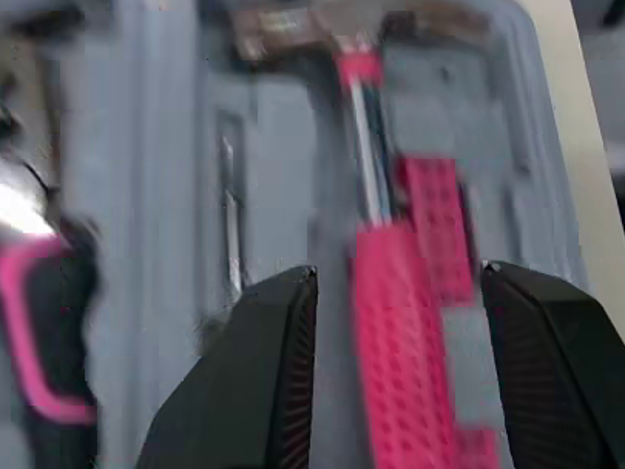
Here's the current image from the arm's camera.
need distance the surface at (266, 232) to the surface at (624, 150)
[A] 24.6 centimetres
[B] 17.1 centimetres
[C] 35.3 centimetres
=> [A]
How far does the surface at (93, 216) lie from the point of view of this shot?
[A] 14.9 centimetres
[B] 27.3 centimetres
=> [A]
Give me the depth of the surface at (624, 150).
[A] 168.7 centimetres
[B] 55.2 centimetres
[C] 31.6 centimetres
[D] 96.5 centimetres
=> [C]
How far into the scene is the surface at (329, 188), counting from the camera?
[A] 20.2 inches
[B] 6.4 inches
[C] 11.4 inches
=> [B]
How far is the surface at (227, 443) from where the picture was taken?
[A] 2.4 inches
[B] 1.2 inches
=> [A]
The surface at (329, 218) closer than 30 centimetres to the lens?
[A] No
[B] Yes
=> [B]
